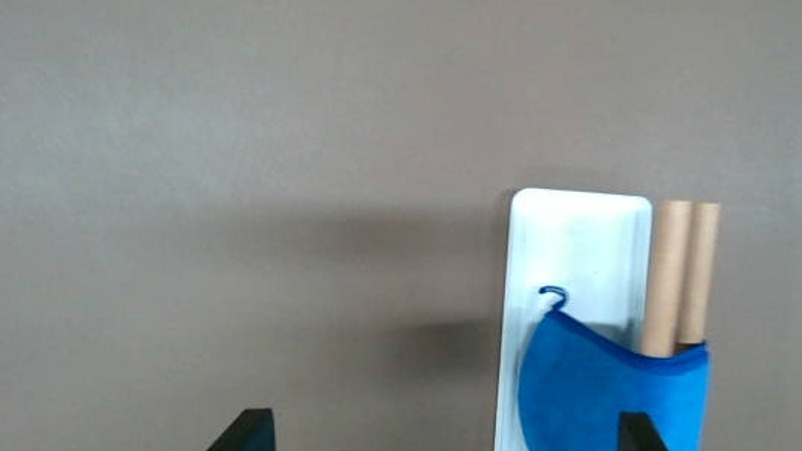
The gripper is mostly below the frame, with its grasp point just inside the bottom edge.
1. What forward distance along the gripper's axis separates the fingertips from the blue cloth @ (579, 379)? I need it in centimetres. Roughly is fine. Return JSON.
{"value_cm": 16}
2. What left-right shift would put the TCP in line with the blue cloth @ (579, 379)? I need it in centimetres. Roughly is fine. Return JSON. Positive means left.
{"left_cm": -6}
